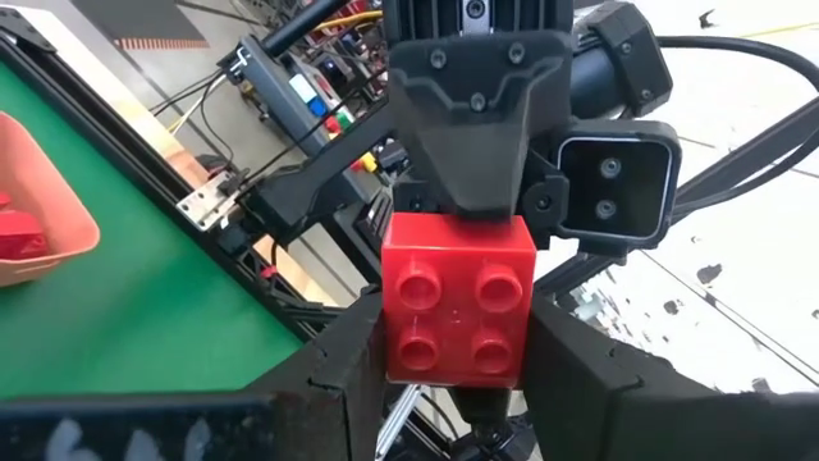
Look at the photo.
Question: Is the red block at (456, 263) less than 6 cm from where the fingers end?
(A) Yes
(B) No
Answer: A

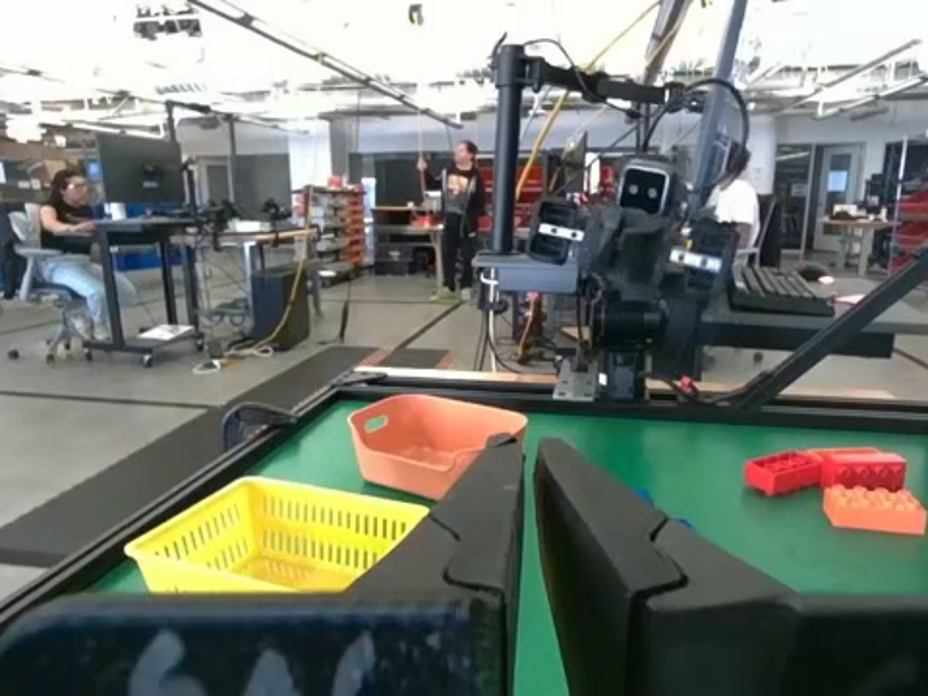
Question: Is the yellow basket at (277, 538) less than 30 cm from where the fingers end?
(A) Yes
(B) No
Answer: B

